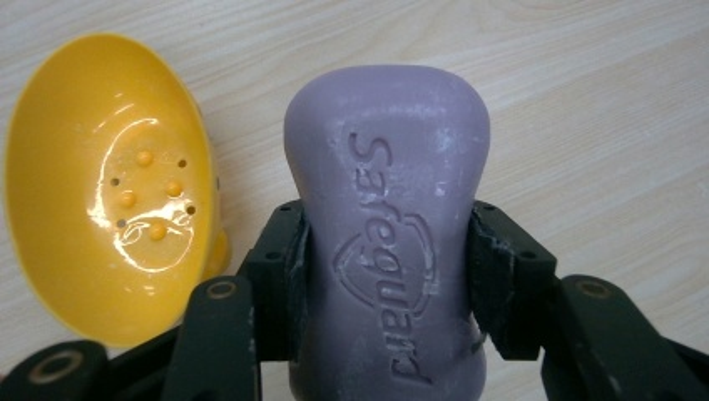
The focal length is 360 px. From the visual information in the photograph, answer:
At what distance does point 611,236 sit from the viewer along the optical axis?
208mm

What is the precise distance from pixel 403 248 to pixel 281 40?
0.18 m

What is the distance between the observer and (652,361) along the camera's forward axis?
0.05 m

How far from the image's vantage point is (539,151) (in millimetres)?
215

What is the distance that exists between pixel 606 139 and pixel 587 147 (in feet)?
0.05

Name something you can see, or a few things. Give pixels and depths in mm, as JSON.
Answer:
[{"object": "yellow soap dish", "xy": [107, 201], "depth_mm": 166}]

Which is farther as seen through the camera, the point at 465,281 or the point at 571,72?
the point at 571,72

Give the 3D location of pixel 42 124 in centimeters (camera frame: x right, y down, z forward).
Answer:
(-12.8, -3.1, 14.8)

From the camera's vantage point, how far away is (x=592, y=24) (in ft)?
0.78

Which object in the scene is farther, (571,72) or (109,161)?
(571,72)

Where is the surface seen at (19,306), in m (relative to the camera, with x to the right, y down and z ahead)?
(-0.161, 0.051, 0.173)

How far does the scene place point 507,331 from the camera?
7.3 cm

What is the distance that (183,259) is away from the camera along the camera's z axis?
164 mm

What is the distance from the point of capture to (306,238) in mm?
87

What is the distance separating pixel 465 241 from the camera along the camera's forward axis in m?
0.09

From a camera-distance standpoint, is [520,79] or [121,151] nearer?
[121,151]

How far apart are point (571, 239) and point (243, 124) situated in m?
0.20
